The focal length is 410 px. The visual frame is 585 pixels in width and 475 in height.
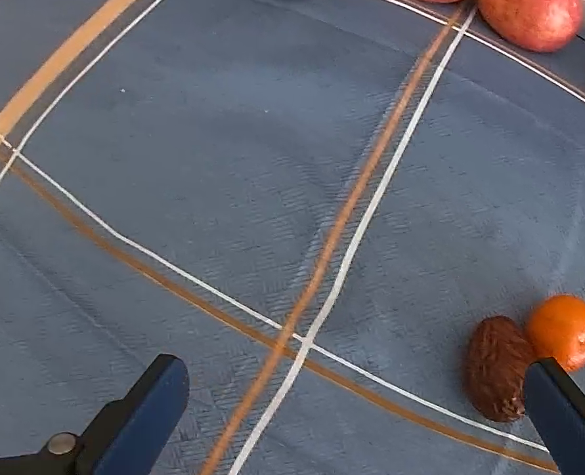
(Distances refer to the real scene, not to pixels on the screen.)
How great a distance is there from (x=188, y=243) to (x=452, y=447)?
0.478ft

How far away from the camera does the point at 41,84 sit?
0.22 meters

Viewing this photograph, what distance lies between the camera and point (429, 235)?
177 mm

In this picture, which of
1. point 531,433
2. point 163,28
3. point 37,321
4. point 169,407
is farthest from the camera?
point 163,28

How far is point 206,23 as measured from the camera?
0.23 meters

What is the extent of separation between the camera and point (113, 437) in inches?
2.74

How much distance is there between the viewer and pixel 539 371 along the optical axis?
8.6 centimetres

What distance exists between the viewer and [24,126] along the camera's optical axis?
0.668 ft

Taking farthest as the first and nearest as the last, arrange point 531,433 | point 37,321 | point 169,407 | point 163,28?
point 163,28
point 37,321
point 531,433
point 169,407

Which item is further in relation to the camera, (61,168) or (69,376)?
(61,168)

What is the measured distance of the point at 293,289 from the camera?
169 millimetres

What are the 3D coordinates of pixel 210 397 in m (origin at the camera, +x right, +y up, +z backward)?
(-0.035, -0.065, -0.154)

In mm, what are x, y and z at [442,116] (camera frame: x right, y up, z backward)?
(79, 66, -199)

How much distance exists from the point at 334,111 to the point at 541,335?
147 millimetres

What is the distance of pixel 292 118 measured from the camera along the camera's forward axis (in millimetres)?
200

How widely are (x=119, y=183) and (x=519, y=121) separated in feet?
0.72

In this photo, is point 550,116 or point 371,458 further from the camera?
point 550,116

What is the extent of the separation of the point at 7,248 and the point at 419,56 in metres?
0.26

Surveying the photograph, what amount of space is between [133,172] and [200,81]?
6.4 centimetres

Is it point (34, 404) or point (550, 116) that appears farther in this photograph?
point (550, 116)

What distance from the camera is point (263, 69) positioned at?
21.3cm

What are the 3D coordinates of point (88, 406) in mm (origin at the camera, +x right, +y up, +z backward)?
(-92, -73, -151)

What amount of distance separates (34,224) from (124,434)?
156 mm
